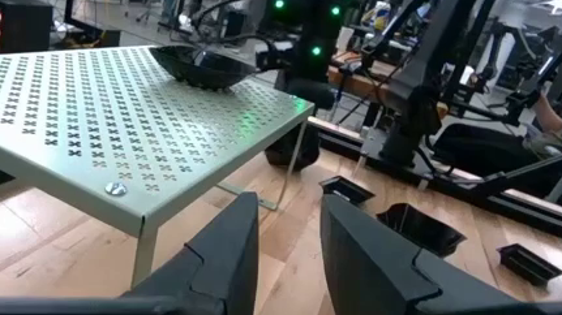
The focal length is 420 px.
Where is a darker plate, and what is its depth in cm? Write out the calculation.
Pixel: (198, 67)
Edges: (154, 57), (243, 78)
Size in the image = sqrt((243 - 154)**2 + (78 - 57)**2) = 91 px
Real size ~ 8.6 cm
Depth = focal length * real size / size in the image = 420 * 8.6 / 91 = 39.7 cm
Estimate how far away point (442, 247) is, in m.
0.483
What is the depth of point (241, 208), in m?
0.094
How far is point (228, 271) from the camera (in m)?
0.065
